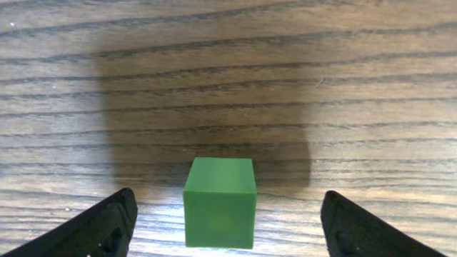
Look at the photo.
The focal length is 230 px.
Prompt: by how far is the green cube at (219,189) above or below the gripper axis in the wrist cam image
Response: 0.015 m up

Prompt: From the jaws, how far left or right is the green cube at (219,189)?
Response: 0.003 m left

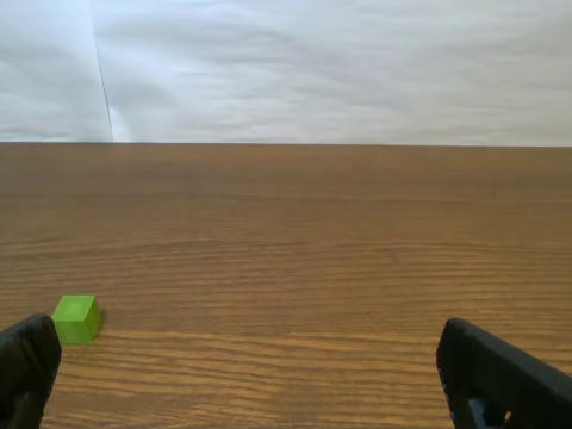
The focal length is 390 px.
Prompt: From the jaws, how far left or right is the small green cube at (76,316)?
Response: 0.129 m left

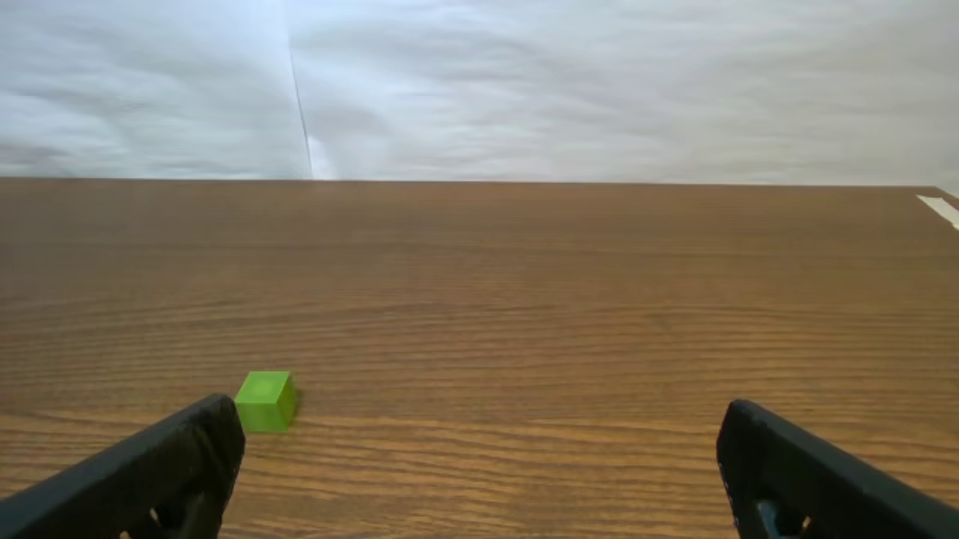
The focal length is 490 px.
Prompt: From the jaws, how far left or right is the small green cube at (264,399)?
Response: 0.128 m left

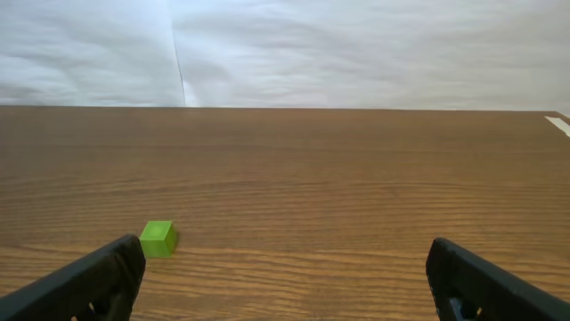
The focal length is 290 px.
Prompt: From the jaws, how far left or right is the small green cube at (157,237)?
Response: 0.129 m left

